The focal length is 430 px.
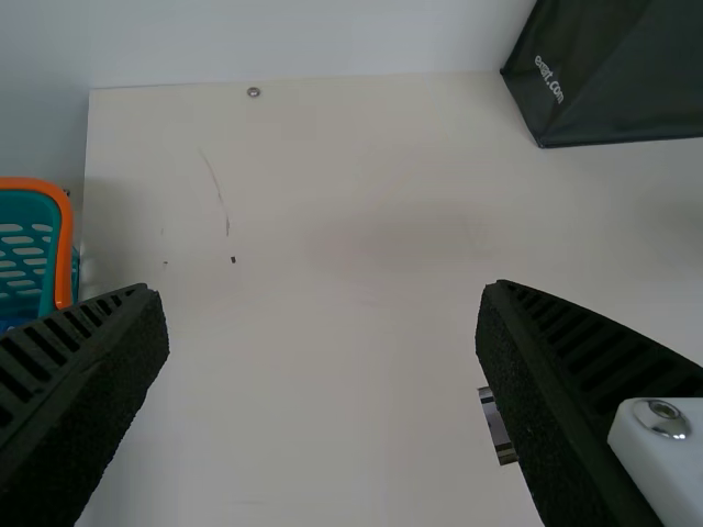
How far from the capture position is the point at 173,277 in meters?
0.369

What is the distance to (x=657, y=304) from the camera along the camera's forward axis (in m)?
0.420

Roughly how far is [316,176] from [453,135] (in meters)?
0.168

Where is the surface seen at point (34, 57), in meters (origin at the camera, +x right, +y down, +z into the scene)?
(-0.305, -0.192, 0.409)

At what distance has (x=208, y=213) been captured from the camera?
0.401m

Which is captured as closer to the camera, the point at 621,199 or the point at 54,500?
the point at 54,500

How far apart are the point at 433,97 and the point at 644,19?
0.697 feet

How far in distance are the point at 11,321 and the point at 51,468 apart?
1.700 ft

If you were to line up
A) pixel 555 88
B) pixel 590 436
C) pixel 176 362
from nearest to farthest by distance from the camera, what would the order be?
1. pixel 590 436
2. pixel 176 362
3. pixel 555 88

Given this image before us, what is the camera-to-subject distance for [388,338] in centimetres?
36.9

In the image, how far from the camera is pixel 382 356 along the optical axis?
0.362 meters

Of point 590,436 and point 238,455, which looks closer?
point 590,436

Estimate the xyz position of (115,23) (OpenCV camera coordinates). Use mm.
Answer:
(-220, -217, 395)

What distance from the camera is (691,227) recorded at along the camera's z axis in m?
0.472

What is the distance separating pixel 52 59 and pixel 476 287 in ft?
1.524

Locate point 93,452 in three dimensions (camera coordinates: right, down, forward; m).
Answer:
(-0.050, 0.038, 0.081)

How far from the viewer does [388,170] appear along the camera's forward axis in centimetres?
45.0

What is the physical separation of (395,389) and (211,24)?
15.10 inches

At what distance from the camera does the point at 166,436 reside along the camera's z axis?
31.4 centimetres

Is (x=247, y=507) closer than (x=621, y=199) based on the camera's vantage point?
Yes

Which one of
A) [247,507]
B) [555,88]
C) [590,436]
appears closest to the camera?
[590,436]

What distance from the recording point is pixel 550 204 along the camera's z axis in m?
0.459

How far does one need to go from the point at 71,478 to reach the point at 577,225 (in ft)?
1.572
